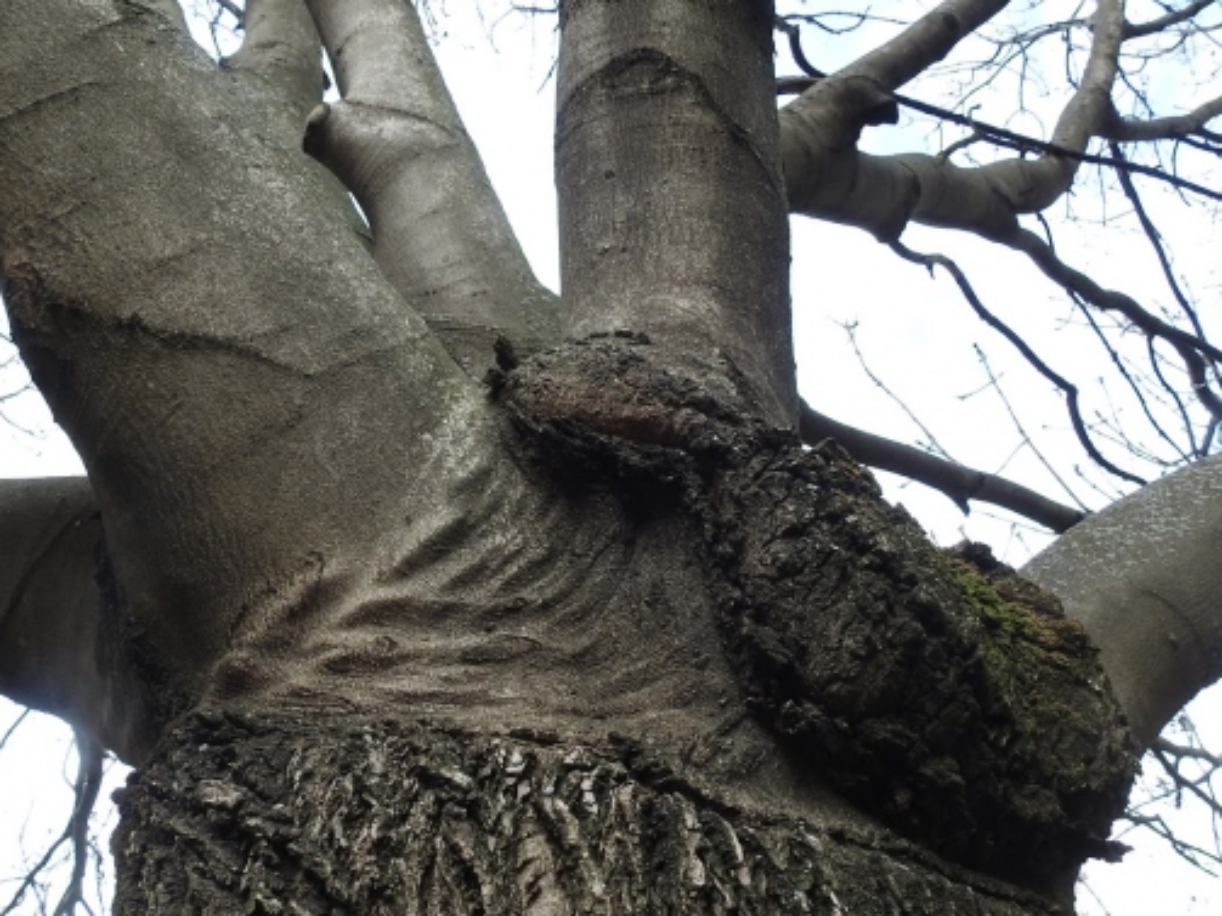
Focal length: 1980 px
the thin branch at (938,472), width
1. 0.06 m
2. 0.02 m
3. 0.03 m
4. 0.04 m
4
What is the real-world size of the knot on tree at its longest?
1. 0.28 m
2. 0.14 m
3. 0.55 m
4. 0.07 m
3
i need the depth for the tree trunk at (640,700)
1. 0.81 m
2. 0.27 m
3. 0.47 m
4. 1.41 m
4
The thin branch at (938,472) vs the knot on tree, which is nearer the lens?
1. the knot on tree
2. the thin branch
1
